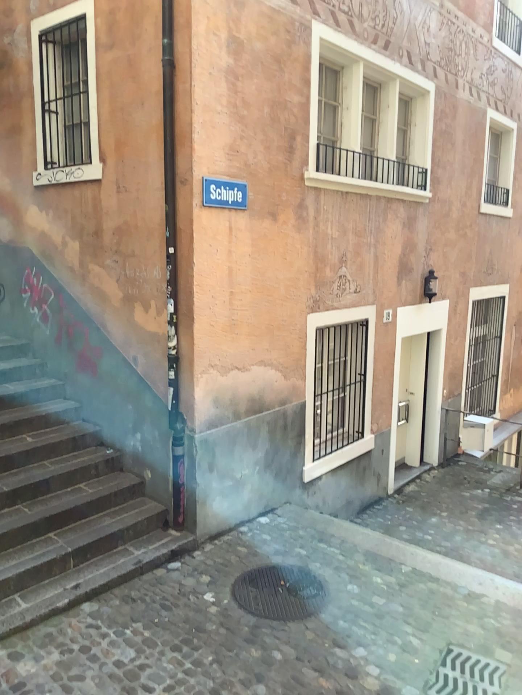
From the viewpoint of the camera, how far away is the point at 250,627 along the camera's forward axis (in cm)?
375

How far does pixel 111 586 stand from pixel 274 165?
3.57 metres

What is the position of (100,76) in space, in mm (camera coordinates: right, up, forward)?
(-1320, 2205, 4723)

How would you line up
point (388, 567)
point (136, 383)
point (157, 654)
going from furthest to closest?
point (136, 383), point (388, 567), point (157, 654)

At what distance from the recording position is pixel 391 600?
410 centimetres

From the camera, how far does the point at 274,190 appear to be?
4.98 metres

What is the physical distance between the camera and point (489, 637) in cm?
374

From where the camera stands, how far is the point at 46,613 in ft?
12.4

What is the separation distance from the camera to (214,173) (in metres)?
4.55

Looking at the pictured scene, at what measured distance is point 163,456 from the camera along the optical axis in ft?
16.2

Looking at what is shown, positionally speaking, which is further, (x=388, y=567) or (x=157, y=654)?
(x=388, y=567)

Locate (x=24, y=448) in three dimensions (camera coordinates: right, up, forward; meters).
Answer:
(-2.03, -0.88, 4.94)

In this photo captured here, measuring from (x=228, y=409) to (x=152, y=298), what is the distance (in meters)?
1.14

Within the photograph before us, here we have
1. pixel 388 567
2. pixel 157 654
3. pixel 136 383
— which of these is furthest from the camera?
pixel 136 383

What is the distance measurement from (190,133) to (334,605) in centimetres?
354

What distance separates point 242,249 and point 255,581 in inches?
102

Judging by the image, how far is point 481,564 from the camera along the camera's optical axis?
4.59m

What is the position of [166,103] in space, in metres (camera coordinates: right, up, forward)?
(-0.71, 1.78, 4.24)

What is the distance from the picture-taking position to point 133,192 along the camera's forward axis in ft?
15.3

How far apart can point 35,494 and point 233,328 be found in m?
2.06

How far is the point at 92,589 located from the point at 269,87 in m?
4.11

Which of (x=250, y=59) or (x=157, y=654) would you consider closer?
(x=157, y=654)

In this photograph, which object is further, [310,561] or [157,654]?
[310,561]
